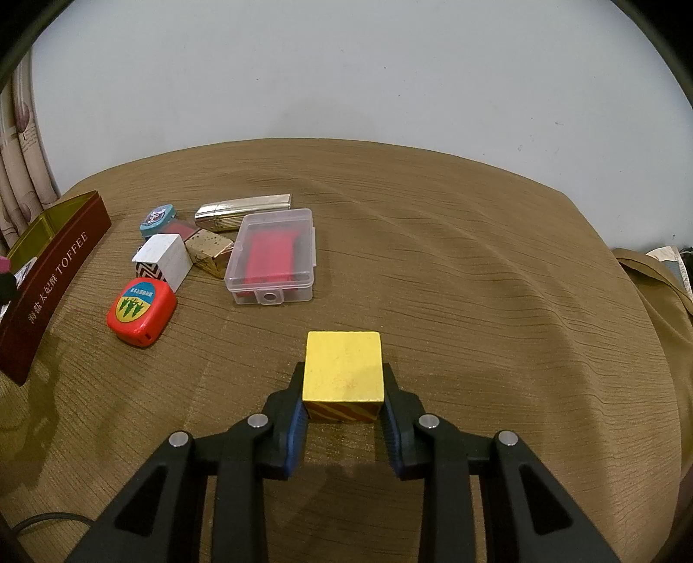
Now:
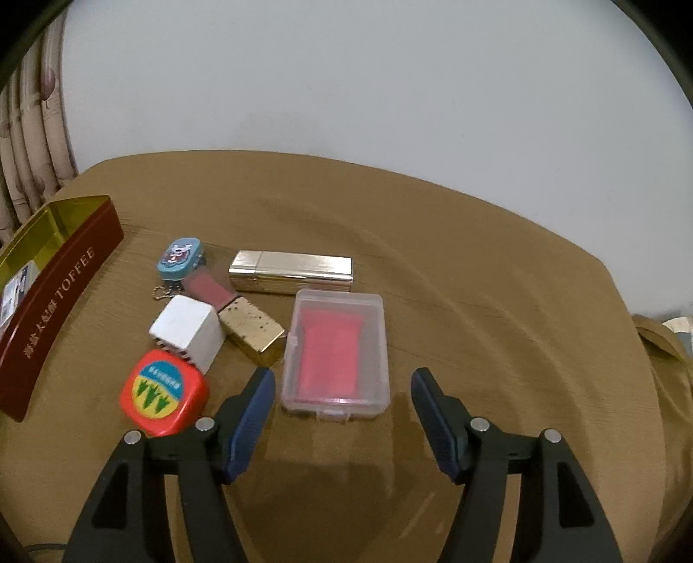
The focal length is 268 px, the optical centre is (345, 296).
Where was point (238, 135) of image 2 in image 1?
[201, 130]
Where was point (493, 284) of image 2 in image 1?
[428, 203]
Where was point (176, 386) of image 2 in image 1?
[150, 294]
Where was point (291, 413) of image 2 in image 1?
[240, 304]
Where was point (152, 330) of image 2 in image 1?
[133, 260]
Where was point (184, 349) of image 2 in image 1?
[155, 264]
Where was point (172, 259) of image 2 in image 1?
[151, 220]
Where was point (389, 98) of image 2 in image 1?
[325, 74]
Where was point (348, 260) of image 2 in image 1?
[287, 195]
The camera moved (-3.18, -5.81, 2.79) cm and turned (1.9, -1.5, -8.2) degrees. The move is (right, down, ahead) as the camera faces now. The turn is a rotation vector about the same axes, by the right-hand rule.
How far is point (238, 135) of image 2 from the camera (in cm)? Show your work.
Match in image 1: (201, 130)
Lens distortion: too large to triangulate
Depth by eye: about 33.5 cm
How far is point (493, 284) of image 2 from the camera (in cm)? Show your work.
Match in image 1: (428, 203)
Lens distortion: too large to triangulate
Depth by eye: about 20.8 cm
